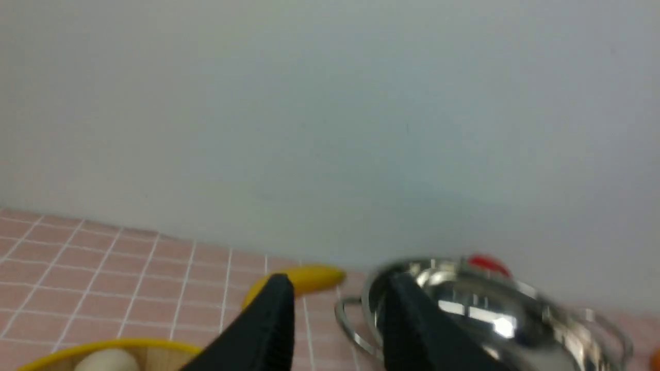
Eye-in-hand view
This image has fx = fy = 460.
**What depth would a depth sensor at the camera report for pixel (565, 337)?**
Around 499 mm

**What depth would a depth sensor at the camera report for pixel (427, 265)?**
Around 547 mm

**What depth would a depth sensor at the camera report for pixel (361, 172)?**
Around 559 mm

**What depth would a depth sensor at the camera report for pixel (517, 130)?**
Around 552 mm

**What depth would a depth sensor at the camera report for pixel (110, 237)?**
Around 578 mm

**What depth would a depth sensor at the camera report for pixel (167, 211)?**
Around 574 mm

